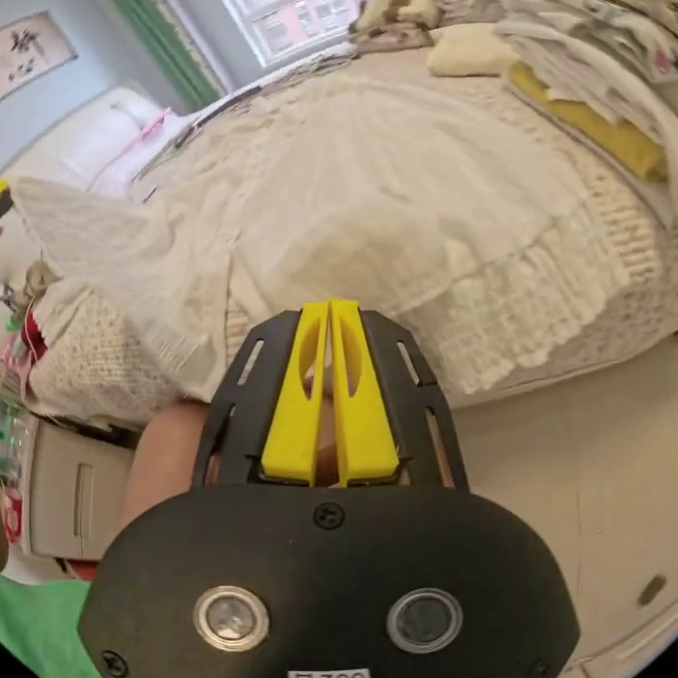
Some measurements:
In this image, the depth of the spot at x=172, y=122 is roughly 1258 millimeters.
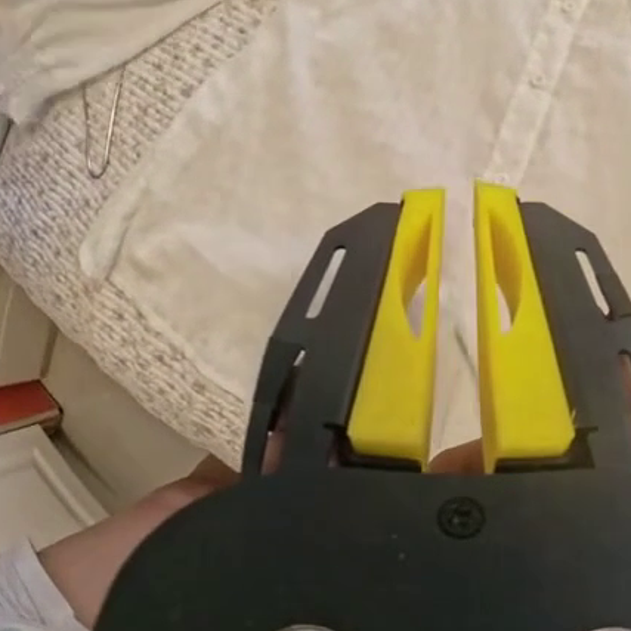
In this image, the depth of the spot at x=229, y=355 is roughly 410 millimeters.
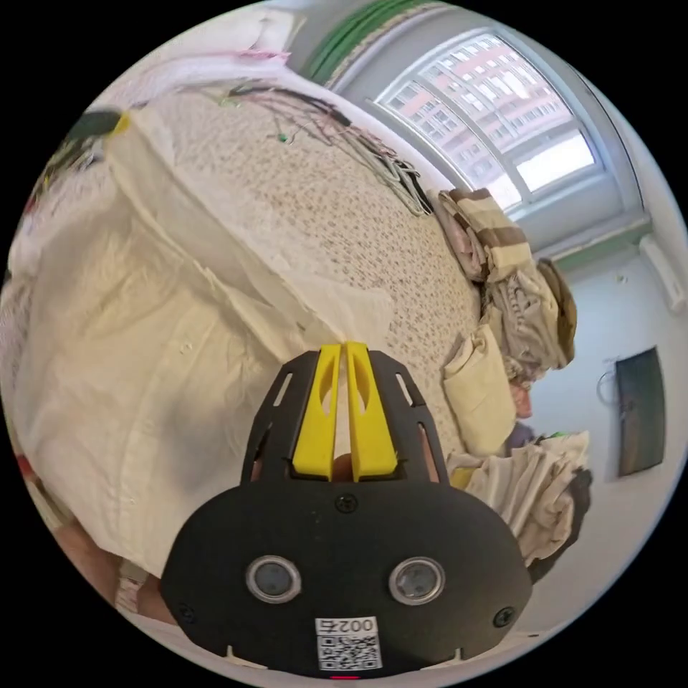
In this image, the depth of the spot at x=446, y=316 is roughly 476 millimeters.
